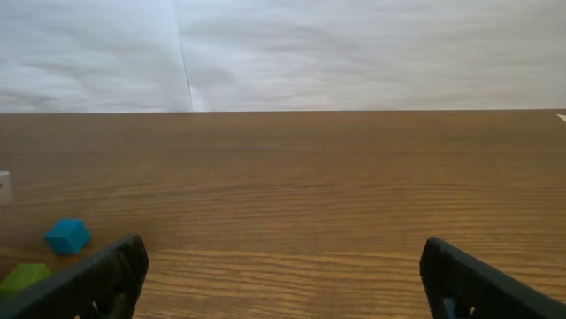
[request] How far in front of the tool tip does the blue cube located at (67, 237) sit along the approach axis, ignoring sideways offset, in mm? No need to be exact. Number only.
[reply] 157
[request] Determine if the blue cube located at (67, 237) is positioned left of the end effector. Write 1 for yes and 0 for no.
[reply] 1
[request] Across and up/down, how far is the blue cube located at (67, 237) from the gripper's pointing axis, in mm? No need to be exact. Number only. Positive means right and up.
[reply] [-233, -143]
